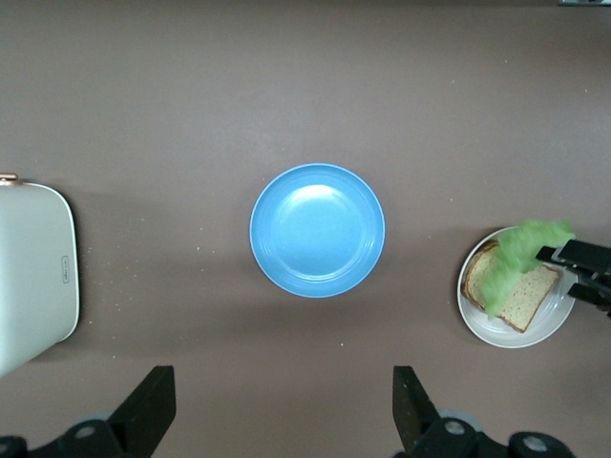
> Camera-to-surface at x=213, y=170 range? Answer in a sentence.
The image puts the surface at x=213, y=170 at a depth of 54.6 centimeters.
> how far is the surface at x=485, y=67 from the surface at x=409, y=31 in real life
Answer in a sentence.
The distance from the surface at x=409, y=31 to the surface at x=485, y=67 is 13.0 centimeters.
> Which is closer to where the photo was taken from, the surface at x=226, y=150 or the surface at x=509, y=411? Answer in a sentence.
Depth-wise, of the surface at x=226, y=150 and the surface at x=509, y=411, the nearer is the surface at x=226, y=150.
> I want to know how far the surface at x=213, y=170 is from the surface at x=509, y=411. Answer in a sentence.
A straight line from the surface at x=213, y=170 to the surface at x=509, y=411 would be 63.3 centimeters long.
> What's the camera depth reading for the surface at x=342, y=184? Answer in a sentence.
From the viewpoint of this photo, the surface at x=342, y=184 is 55.0 centimeters away.
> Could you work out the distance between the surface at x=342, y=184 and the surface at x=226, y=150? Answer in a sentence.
The estimated distance from the surface at x=226, y=150 to the surface at x=342, y=184 is 17.8 centimeters.
